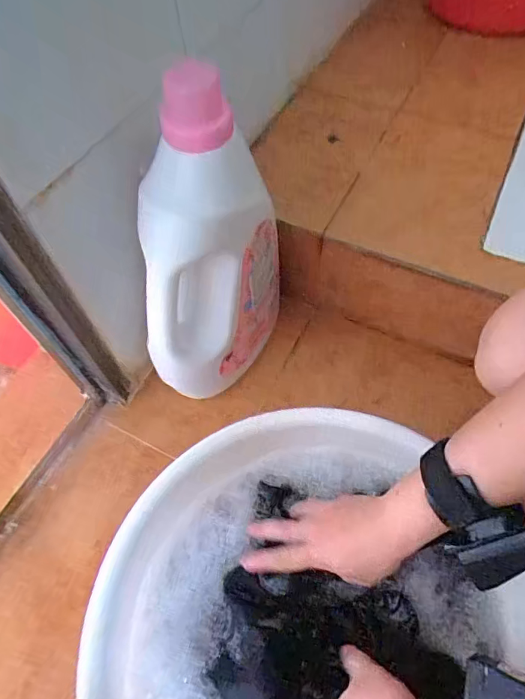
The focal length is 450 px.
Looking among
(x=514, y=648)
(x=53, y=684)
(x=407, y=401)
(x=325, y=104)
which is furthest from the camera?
(x=325, y=104)

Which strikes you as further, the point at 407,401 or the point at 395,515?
the point at 407,401

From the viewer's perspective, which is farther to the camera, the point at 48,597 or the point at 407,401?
the point at 407,401

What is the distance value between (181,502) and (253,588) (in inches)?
4.46

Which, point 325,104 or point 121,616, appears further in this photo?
point 325,104

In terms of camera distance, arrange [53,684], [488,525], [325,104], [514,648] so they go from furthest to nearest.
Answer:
[325,104] > [53,684] > [514,648] > [488,525]

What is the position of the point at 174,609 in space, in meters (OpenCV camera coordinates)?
(-0.081, 0.240, 0.411)

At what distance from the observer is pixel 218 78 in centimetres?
34.9

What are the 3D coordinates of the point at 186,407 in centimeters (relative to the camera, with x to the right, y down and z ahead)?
(-10.4, 7.9, 60.6)

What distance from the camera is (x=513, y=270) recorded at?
509mm

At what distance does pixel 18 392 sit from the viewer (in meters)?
0.59

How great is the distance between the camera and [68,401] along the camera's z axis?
0.59 meters

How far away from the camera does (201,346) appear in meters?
0.52

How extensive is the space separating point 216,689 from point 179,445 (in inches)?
10.91

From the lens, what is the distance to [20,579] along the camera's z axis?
19.79 inches

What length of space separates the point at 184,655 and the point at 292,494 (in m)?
0.17

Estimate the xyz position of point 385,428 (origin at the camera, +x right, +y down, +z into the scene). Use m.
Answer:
(0.123, 0.079, 0.447)

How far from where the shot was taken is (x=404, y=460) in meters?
0.45

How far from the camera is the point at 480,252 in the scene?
21.12 inches

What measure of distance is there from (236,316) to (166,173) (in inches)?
7.37

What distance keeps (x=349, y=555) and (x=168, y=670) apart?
7.17 inches

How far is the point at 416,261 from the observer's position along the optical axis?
53.4 centimetres

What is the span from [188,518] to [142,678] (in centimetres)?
13.7
